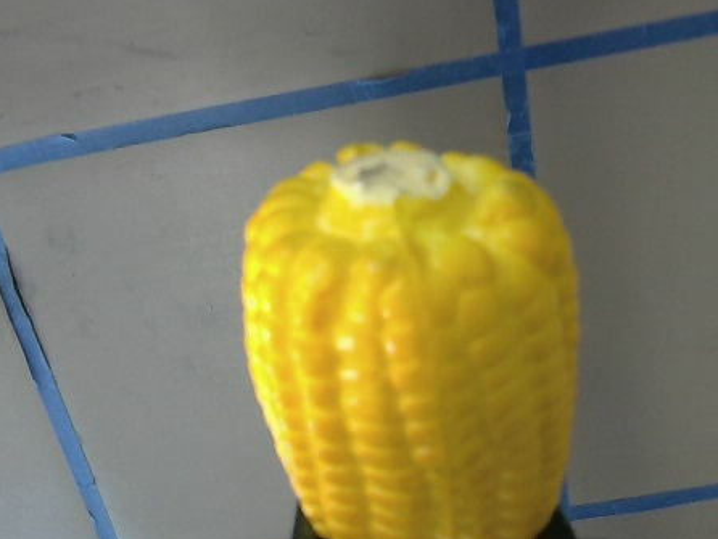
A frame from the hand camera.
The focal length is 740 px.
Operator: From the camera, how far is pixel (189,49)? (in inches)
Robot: 11.3 in.
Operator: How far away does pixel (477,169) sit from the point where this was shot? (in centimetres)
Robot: 12.0 cm.
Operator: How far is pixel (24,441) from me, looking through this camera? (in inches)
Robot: 14.5 in.
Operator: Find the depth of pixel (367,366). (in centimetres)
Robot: 10.7 cm.
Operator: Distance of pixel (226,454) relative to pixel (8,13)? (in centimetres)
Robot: 22.0 cm.
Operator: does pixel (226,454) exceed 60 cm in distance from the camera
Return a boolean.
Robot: False
